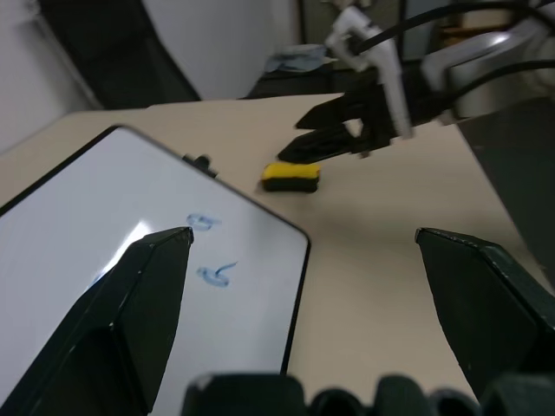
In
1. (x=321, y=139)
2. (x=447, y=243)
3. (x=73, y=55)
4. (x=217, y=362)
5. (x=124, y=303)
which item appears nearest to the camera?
(x=124, y=303)

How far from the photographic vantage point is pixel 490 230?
1.067ft

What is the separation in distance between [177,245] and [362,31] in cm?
23.2

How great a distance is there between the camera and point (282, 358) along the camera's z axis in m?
0.238

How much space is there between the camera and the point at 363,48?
0.821 feet

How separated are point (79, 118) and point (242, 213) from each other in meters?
0.714

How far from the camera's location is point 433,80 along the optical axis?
0.262 m

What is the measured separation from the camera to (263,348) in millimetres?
235

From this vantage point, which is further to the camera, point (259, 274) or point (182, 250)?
point (259, 274)

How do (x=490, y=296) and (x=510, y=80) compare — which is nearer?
(x=490, y=296)

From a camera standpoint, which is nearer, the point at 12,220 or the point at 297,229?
the point at 12,220

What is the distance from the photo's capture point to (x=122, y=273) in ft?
0.222

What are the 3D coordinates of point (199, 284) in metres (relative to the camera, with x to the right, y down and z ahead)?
(-0.055, 0.054, 0.244)

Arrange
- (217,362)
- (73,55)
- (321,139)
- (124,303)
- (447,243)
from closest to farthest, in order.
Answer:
(124,303) < (447,243) < (217,362) < (321,139) < (73,55)

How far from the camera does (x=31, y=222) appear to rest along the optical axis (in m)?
0.221

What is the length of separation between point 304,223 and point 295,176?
0.066m

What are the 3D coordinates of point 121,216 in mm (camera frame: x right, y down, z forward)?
(-115, 5, 252)

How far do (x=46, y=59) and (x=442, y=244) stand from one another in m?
1.045

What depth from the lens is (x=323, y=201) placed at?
1.292ft

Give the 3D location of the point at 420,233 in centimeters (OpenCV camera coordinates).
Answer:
(4.3, 0.7, 10.3)

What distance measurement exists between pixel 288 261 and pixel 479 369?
0.231 meters

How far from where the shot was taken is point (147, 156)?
0.988ft

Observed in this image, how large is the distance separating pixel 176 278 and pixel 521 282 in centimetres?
7.7
